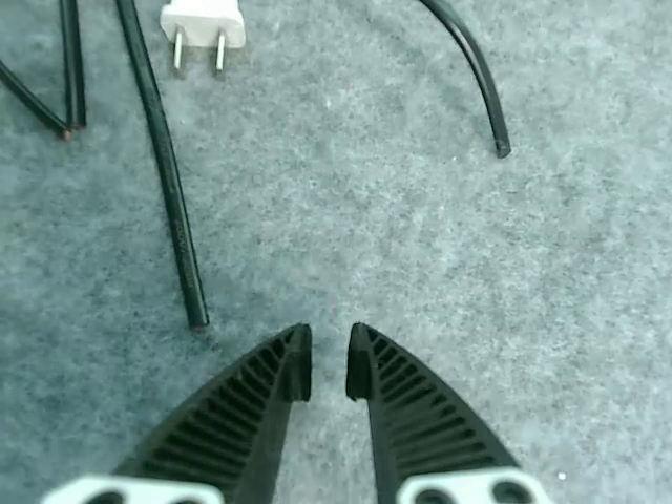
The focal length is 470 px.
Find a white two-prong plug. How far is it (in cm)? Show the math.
Position in the image: (192, 23)
Edges: (166, 35), (245, 35)
Apparent span = 245 - 166 = 79 px
Actual span ~ 2.4 cm
Depth = focal length * actual span / apparent span = 470 * 2.4 / 79 = 14.3 cm
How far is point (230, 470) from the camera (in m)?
0.080
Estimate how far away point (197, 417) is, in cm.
9.0
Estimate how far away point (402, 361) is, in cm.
10.9
